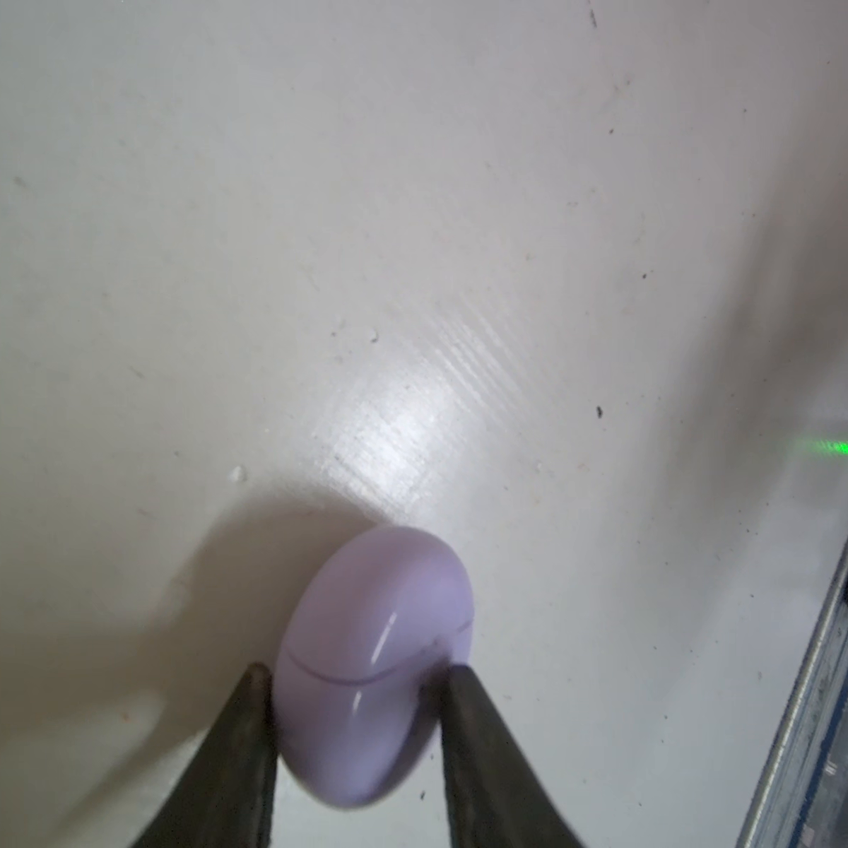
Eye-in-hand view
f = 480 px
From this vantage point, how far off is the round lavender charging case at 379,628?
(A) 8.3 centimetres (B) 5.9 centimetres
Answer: (A)
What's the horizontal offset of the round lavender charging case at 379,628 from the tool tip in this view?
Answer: right: 0.4 centimetres
